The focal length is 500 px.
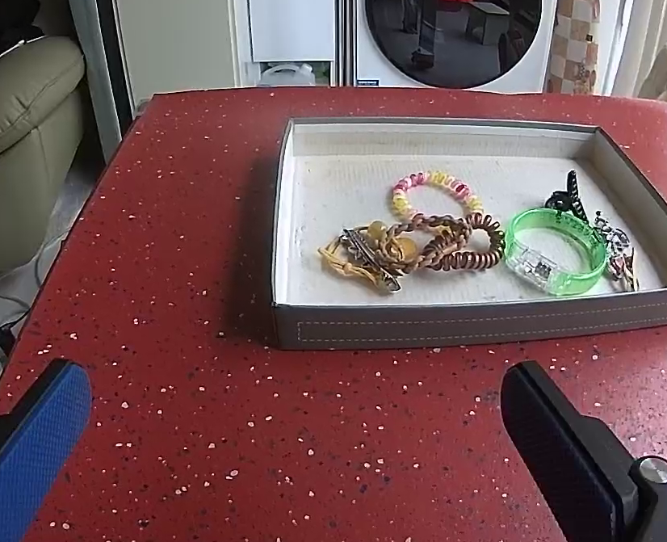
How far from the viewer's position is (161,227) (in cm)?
35.2

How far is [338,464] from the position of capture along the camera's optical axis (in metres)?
0.223

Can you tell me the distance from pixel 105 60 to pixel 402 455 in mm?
1075

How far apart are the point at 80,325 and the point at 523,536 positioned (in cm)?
27.3

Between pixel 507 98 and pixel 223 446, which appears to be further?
pixel 507 98

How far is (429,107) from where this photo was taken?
0.501m

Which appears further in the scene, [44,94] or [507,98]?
[44,94]

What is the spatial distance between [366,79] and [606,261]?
3.749 ft

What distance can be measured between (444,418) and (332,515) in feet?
0.244

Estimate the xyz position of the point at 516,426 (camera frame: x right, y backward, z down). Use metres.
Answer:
(0.042, -0.106, 0.036)

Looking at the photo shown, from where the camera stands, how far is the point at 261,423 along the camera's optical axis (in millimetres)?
238

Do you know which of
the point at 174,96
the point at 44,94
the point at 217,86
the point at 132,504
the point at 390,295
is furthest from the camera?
the point at 217,86

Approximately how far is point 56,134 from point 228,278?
81.0 cm

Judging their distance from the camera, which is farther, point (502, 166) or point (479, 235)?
point (502, 166)

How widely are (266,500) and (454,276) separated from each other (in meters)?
0.177

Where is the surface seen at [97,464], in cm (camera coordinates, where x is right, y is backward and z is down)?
(-11.5, -21.5, 10.0)

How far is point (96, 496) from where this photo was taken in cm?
20.3

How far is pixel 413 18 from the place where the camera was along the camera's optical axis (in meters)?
1.188

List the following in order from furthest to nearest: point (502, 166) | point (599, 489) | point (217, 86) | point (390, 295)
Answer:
point (217, 86), point (502, 166), point (390, 295), point (599, 489)

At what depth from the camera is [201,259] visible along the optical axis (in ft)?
1.072

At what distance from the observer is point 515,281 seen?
30.6 centimetres

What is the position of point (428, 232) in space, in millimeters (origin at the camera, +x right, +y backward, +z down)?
(65, -339, -26)

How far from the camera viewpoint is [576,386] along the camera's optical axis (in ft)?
0.821
